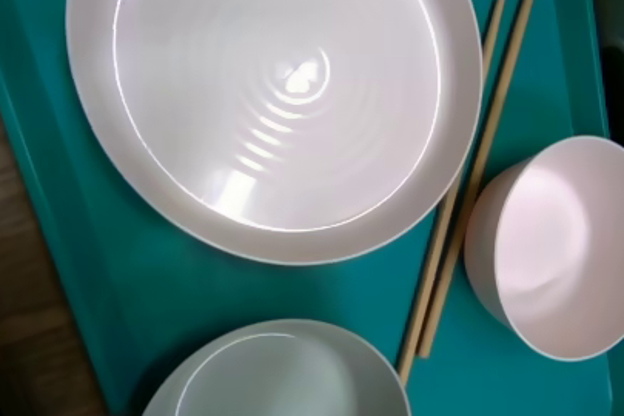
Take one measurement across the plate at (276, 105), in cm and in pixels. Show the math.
Actual size ≈ 18.0 cm
Edges: (90, 122), (476, 122)
Size in pixels = 476 - 90 = 386 px
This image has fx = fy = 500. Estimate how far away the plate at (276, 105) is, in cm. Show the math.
Depth = focal length · actual size / size in pixels = 500 · 18.0 / 386 = 23.3 cm
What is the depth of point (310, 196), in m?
0.250
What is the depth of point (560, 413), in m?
0.336
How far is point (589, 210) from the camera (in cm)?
31.0
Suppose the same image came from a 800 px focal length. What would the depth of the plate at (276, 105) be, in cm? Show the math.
Depth = focal length · actual size / size in pixels = 800 · 18.0 / 386 = 37.3 cm
